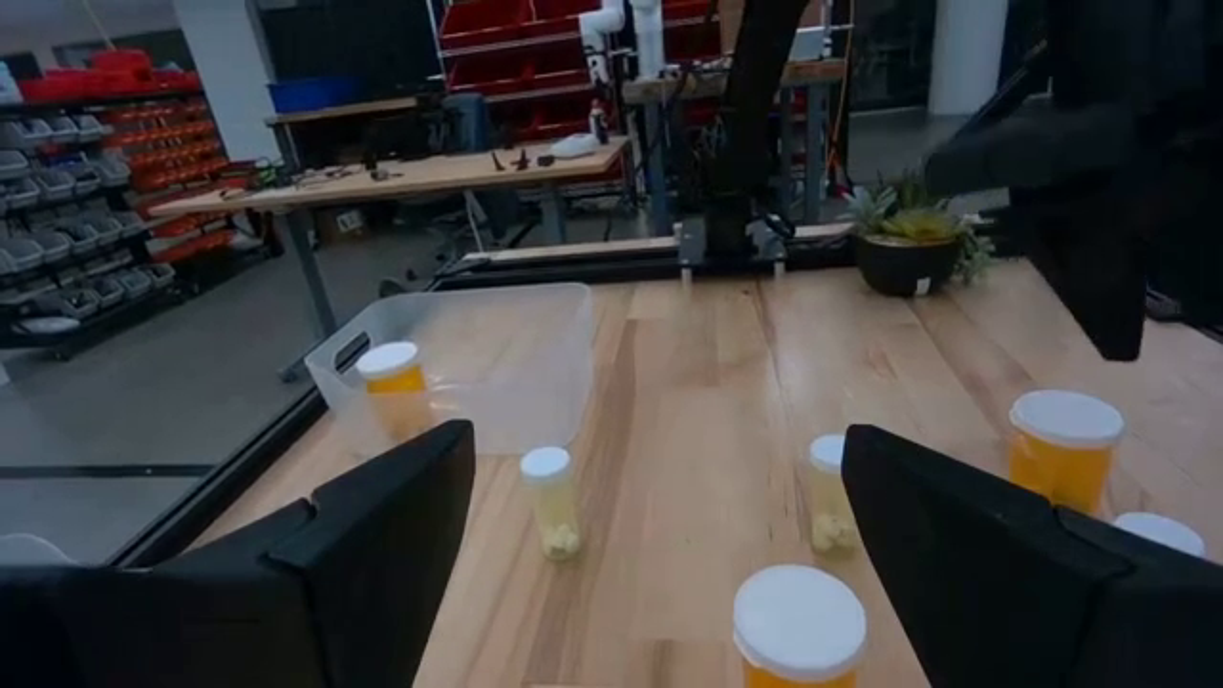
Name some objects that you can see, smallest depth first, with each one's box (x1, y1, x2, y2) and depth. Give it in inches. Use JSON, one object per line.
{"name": "clear vial", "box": [520, 447, 581, 560], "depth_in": 12.5}
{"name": "wooden workbench", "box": [204, 262, 1223, 688], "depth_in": 18.9}
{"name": "clear plastic bin", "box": [306, 285, 594, 457], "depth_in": 22.9}
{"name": "wooden workbench", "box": [151, 138, 627, 216], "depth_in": 91.6}
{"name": "blue plastic bin", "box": [268, 76, 359, 115], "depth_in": 134.7}
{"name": "clear plastic bin", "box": [34, 170, 76, 203], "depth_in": 135.7}
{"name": "clear plastic bin", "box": [46, 117, 78, 143], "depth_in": 135.8}
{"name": "clear plastic bin", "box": [75, 115, 105, 143], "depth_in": 139.9}
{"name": "red plastic bin", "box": [447, 55, 531, 96], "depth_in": 141.0}
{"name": "clear plastic bin", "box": [115, 271, 153, 300], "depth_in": 150.2}

